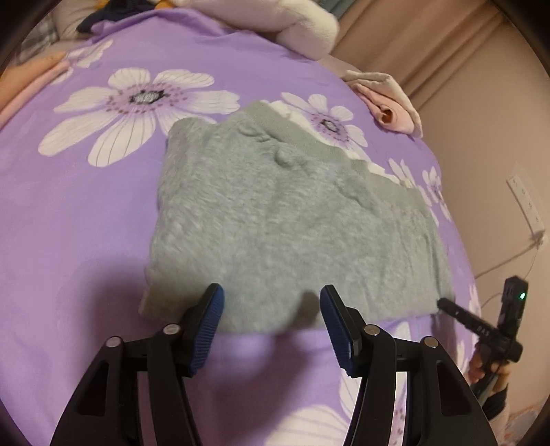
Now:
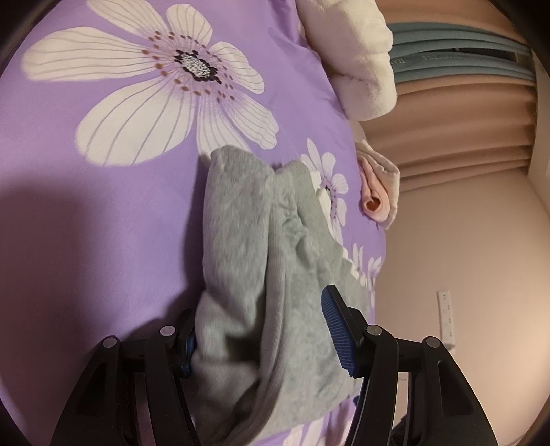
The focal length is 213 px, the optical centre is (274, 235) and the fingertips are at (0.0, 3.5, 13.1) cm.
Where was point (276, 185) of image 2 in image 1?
[227, 125]
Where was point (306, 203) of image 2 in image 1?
[275, 126]
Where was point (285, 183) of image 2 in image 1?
[238, 118]
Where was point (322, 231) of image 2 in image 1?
[309, 142]
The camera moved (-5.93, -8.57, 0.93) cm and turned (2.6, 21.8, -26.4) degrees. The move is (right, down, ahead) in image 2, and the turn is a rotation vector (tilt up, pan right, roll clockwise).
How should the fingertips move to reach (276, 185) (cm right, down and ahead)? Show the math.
Same point in image 1: (227, 125)
Lens distortion: too large to triangulate
Estimated depth ≈ 15.6 cm
Right of the camera = (x - centre x) * depth / focal length = (276 - 274) * 15.6 / 213 = 0.1 cm
Down from the camera = (y - centre y) * depth / focal length = (185 - 235) * 15.6 / 213 = -3.7 cm
From the fingertips = (right, down, depth) - fingertips = (0.1, -3.7, 15.6) - (0.0, 3.5, 13.1) = (0.1, -7.2, 2.5) cm
Between the fingers? no
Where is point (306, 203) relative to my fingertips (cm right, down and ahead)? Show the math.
Same point in image 1: (275, 126)
Lens distortion: too large to triangulate
Estimated depth ≈ 19.9 cm
Right of the camera = (x - centre x) * depth / focal length = (306 - 274) * 19.9 / 213 = 3.0 cm
Down from the camera = (y - centre y) * depth / focal length = (203 - 235) * 19.9 / 213 = -3.0 cm
From the fingertips = (right, down, depth) - fingertips = (3.0, -3.0, 19.9) - (0.0, 3.5, 13.1) = (3.0, -6.5, 6.8) cm
Between the fingers? no
